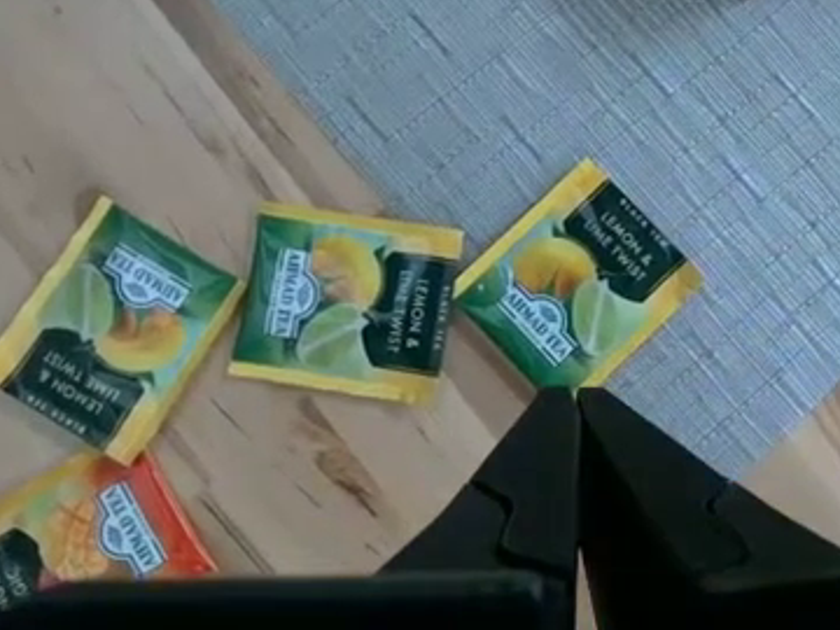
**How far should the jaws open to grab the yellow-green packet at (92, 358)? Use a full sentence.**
In reality, the yellow-green packet at (92, 358) is 6.3 centimeters wide.

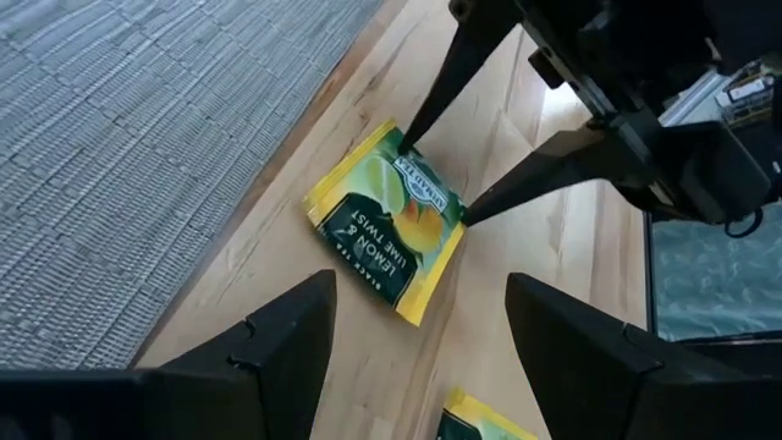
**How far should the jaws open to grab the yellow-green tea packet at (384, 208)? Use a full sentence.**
In reality, the yellow-green tea packet at (384, 208) is 6.7 centimeters wide.

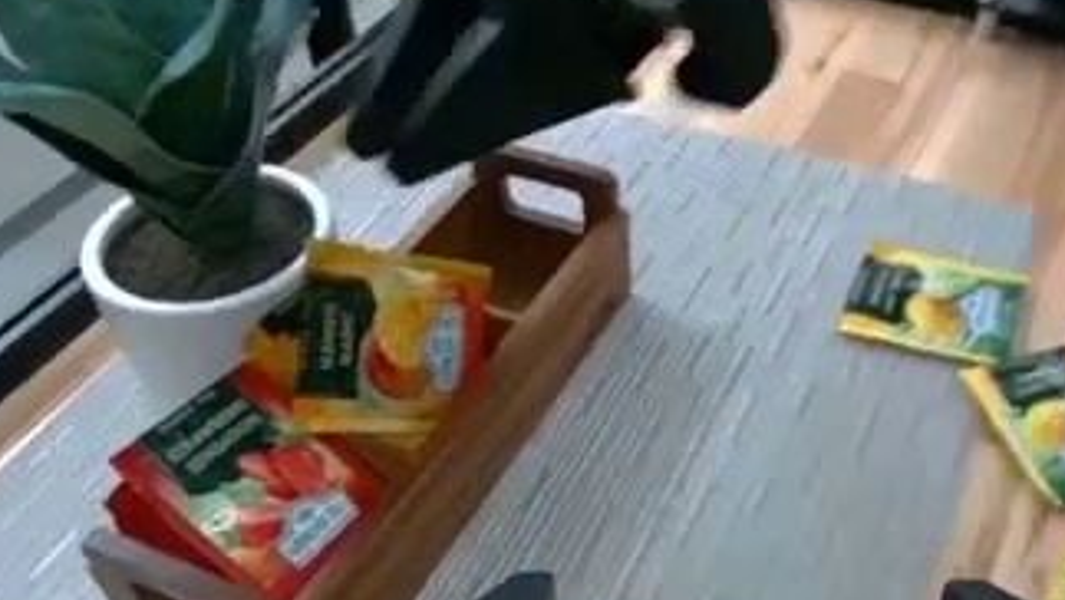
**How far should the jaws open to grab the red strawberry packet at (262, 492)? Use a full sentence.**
In reality, the red strawberry packet at (262, 492) is 6.8 centimeters wide.

